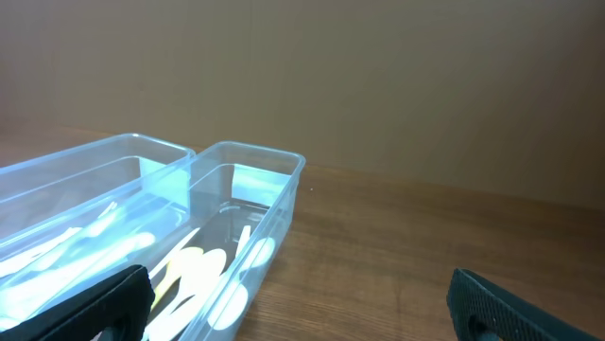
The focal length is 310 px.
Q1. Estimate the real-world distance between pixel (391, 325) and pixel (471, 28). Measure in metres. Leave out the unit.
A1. 0.461

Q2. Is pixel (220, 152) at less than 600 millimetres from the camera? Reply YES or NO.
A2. YES

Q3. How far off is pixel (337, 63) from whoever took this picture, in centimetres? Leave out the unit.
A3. 54.6

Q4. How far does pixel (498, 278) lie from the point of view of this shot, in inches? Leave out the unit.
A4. 15.0

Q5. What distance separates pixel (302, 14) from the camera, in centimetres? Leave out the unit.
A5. 52.1

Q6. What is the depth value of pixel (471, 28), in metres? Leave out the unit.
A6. 0.488

